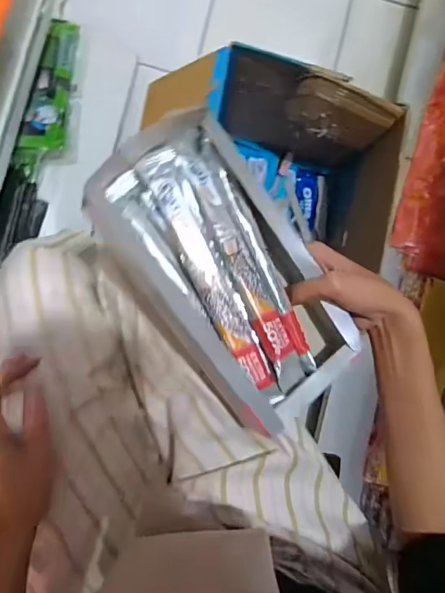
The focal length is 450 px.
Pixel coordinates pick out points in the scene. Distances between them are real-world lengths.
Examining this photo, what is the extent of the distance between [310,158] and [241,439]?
2.207ft

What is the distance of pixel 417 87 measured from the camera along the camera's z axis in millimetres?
894

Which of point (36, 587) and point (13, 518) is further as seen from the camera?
point (36, 587)

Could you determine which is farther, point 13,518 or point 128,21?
point 128,21

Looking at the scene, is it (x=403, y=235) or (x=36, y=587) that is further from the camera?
(x=403, y=235)

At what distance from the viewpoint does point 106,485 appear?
1.417ft

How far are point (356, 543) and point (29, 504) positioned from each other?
30.1 centimetres

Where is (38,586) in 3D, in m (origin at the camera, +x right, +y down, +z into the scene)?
(-0.169, 0.266, 0.417)

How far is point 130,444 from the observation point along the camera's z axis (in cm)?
47.7

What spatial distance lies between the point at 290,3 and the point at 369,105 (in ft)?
1.638

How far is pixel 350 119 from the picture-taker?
0.707 meters

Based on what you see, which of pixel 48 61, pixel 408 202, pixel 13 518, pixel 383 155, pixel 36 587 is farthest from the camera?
pixel 408 202

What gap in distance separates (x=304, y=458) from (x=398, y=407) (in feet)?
0.349

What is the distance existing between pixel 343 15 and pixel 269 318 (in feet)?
2.955

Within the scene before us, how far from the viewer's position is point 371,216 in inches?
27.41

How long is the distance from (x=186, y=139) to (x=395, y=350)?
25.5 cm

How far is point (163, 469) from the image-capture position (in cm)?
48.3

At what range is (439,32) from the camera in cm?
87.2

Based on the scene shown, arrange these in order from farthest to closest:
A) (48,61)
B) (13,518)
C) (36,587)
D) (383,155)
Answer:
(48,61) → (383,155) → (36,587) → (13,518)

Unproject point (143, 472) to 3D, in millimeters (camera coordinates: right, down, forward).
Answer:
(-82, 182, 472)

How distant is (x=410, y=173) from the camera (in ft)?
2.865

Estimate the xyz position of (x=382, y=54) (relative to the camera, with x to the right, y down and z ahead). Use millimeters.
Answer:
(356, -539, 1010)

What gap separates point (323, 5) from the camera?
987mm
